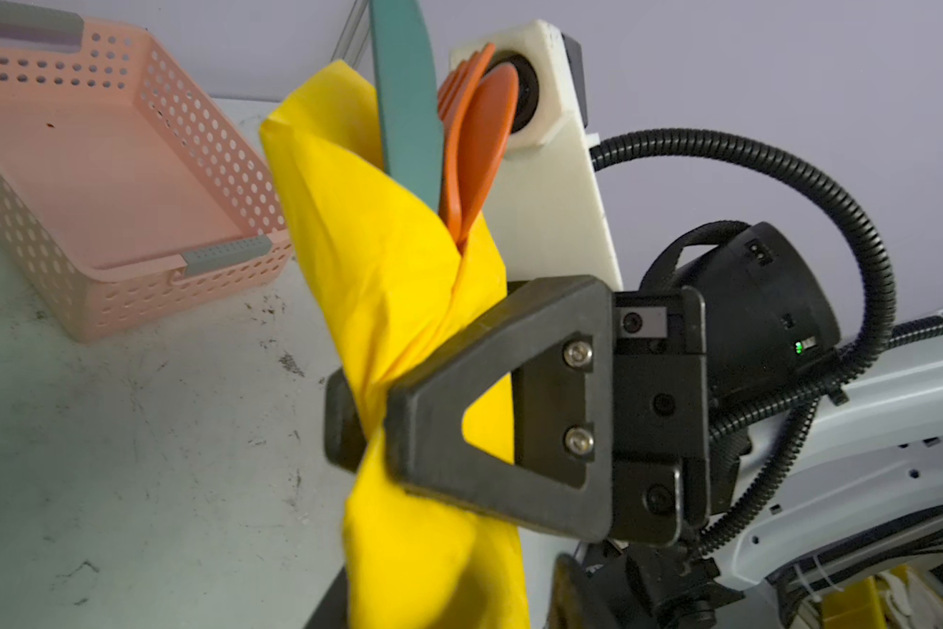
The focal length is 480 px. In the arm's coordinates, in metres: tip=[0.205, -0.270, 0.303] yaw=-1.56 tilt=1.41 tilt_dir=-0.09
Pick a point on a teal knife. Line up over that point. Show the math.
Teal knife: at (404, 65)
Spot straight below the gripper: (461, 587)
Offset right in the image ~ -0.049 m
Offset up in the image ~ 0.059 m
Image right, in the arm's axes = (cos(yaw), sin(yaw)) = (cos(-1.56), sin(-1.56)) = (0.011, -1.000)
Image up, in the arm's axes = (-sin(yaw), cos(yaw)) = (1.000, 0.011)
Move = offset right * image right + offset up * image up = -0.049 * (0.011, -1.000) + 0.059 * (1.000, 0.011) = (0.058, 0.050) m
Target = tip + move = (0.205, -0.270) + (0.058, 0.050) = (0.263, -0.220) m
Distance to move = sqrt(0.058**2 + 0.050**2) = 0.077 m
Lined up before the move (within 0.02 m)? 0.077 >= 0.02, so no
